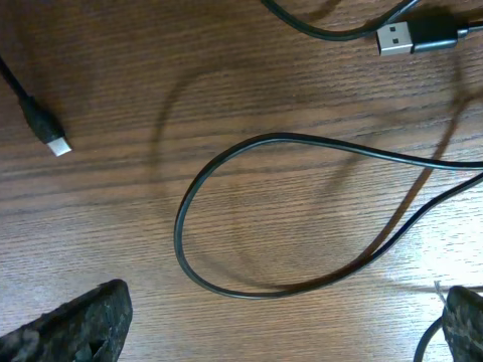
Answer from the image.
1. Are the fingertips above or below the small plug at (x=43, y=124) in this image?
Below.
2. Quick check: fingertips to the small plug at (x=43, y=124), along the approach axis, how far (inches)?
Approximately 2.9 in.
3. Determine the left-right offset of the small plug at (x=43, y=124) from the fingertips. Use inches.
Left: 4.5 in.
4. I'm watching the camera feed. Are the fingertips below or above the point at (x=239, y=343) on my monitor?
Above.
